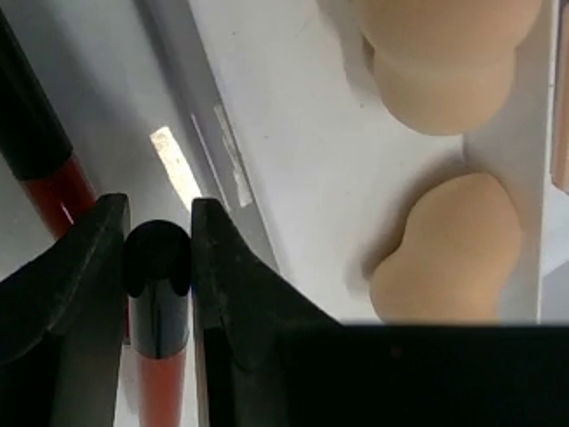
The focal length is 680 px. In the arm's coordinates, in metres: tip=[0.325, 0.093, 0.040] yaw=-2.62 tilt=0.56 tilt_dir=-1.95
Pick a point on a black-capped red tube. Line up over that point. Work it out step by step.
Black-capped red tube: pixel (155, 349)
Going straight down, the gripper lands at: (161, 210)
Offset right in the image ≈ -0.008 m
Offset up in the image ≈ -0.026 m
Image right, in the arm's axes = (cos(yaw), sin(yaw)) = (cos(-2.62), sin(-2.62)) = (-0.867, -0.498)
Image up, in the arm's axes = (-sin(yaw), cos(yaw)) = (0.498, -0.867)
Move = offset right × image right + offset up × image up = -0.008 × (-0.867, -0.498) + (-0.026) × (0.498, -0.867) = (-0.006, 0.027) m
Target = tip + move = (0.325, 0.093) + (-0.006, 0.027) = (0.319, 0.120) m
Length of the move = √((-0.006)² + 0.027²) = 0.028 m
Lined up before moving (within 0.02 m)? 0.028 ≥ 0.02, so no
